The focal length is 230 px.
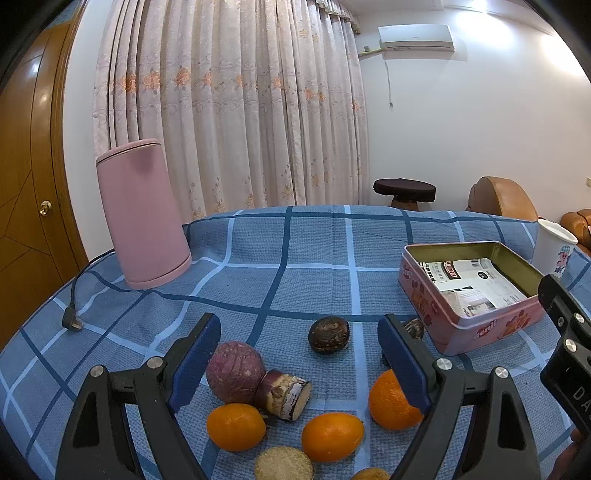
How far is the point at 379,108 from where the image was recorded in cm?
203.8

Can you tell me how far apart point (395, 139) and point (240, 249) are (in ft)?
8.03

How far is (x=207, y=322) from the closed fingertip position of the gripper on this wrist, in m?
0.05

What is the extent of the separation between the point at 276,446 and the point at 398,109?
8.964 feet

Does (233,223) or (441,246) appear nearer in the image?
(441,246)

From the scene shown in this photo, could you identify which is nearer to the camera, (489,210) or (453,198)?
(489,210)

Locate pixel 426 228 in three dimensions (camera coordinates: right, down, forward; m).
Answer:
(0.222, -0.044, 0.345)

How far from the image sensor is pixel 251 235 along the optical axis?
0.39 meters

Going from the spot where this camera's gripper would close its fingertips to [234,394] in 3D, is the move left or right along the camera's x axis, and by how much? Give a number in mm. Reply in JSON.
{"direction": "left", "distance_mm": 43}

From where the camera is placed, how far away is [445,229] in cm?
33.9

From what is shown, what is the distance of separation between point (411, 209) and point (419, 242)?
72.61 inches

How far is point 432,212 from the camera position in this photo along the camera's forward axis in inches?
14.54

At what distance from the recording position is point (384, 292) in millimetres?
269

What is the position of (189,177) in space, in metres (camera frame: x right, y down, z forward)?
(-0.494, -0.351, 0.915)

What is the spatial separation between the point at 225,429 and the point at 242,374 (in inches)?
1.63

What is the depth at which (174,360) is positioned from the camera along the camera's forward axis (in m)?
0.07

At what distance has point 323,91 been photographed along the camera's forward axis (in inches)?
59.69

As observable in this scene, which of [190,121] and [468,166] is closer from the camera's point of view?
[190,121]

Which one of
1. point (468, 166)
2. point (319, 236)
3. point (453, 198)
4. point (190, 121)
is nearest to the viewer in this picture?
point (319, 236)

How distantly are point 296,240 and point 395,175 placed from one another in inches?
94.41

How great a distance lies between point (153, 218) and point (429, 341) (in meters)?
0.39

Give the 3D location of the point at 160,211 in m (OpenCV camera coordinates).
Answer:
(-0.211, -0.066, 0.299)

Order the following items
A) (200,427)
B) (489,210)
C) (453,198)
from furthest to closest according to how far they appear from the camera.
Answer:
(453,198) → (489,210) → (200,427)

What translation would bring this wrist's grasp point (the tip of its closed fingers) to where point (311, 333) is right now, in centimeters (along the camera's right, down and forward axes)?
(1.3, 3.6, 6.6)

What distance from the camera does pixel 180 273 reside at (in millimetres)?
341

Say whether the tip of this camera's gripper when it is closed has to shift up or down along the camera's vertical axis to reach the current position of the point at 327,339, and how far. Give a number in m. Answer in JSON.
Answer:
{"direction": "down", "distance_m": 0.038}

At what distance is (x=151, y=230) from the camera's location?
291mm
